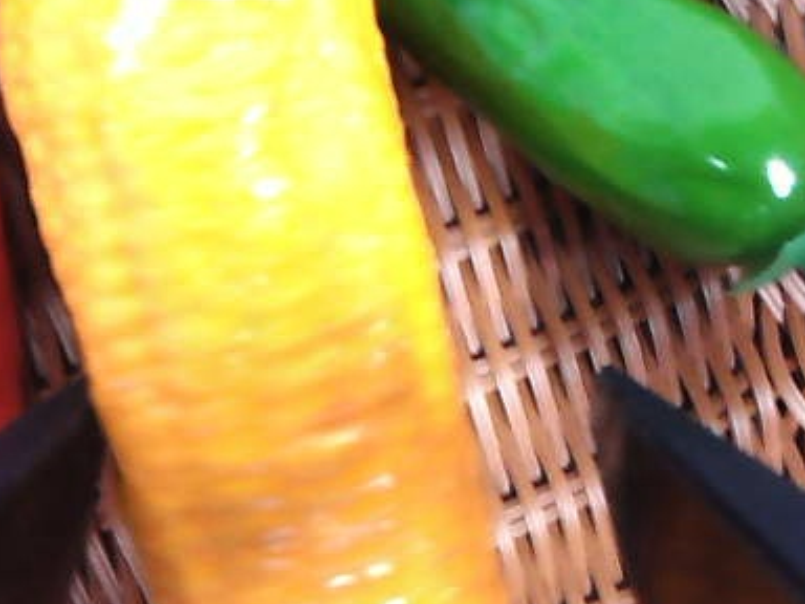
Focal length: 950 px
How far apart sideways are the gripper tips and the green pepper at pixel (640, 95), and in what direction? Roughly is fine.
right: 0.04m
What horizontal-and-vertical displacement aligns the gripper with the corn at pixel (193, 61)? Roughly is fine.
left: 0.02m and up: 0.05m
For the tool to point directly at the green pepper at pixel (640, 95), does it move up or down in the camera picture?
up
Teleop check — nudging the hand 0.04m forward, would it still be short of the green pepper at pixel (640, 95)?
no
